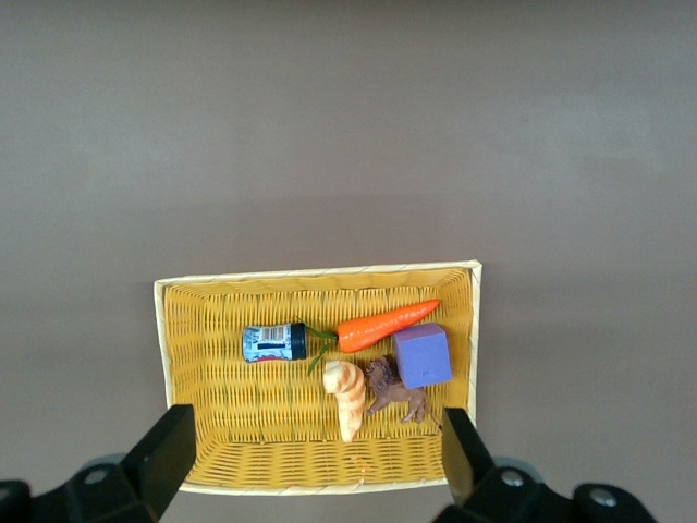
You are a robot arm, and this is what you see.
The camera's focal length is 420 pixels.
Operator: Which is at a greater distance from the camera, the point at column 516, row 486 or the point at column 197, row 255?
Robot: The point at column 197, row 255
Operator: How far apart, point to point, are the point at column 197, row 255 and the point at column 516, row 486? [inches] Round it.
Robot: 20 inches
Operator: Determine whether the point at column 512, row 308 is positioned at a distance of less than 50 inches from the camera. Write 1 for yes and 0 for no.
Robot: 1
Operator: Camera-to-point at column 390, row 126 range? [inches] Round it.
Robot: 21 inches
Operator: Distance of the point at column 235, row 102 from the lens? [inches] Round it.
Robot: 21 inches
